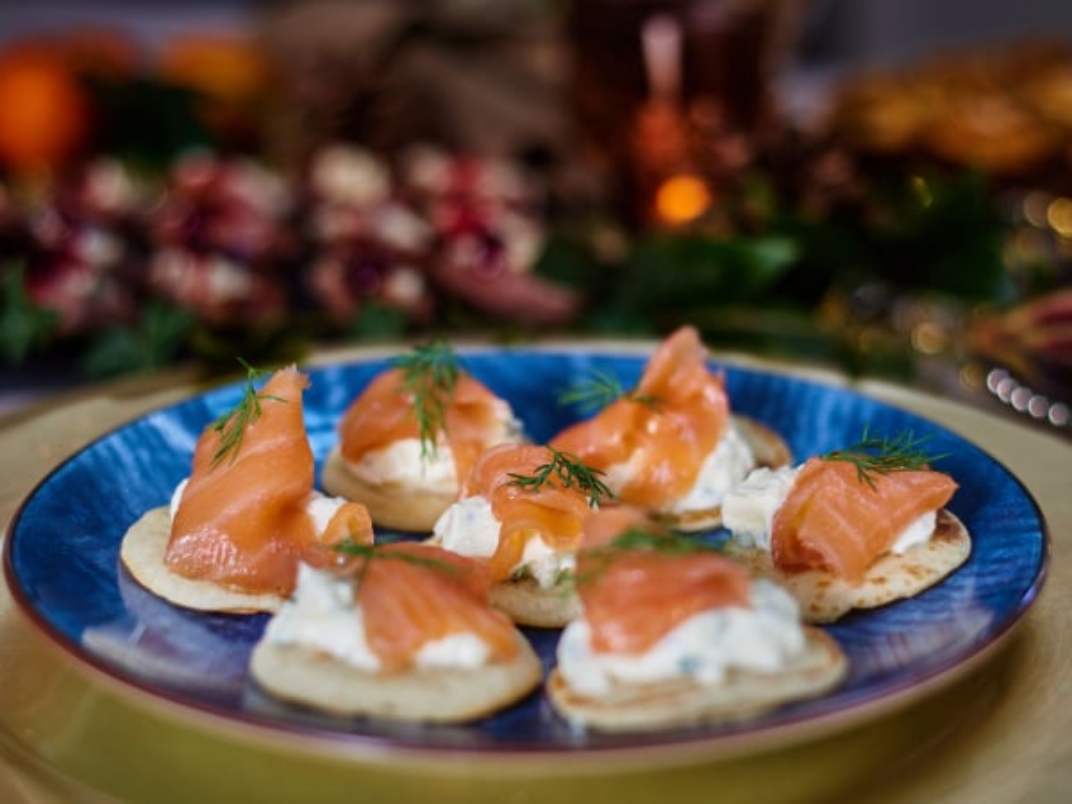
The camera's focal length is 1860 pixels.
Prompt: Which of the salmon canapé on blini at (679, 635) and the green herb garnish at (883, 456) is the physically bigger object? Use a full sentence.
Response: Judging true size, the larger of the salmon canapé on blini at (679, 635) and the green herb garnish at (883, 456) is the salmon canapé on blini.

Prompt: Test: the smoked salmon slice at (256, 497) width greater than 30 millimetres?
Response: yes

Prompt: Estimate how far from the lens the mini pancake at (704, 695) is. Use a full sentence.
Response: From the lens, the mini pancake at (704, 695) is about 332 millimetres away.

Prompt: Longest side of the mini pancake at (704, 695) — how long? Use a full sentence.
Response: At its longest, the mini pancake at (704, 695) measures roughly 52 millimetres.

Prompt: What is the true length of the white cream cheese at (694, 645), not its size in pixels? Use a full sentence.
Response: Based on the photo, the length of the white cream cheese at (694, 645) is estimated at 44 millimetres.

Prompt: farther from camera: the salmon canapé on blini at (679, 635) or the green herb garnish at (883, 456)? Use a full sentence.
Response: Of the salmon canapé on blini at (679, 635) and the green herb garnish at (883, 456), the more remote from the camera is the green herb garnish.

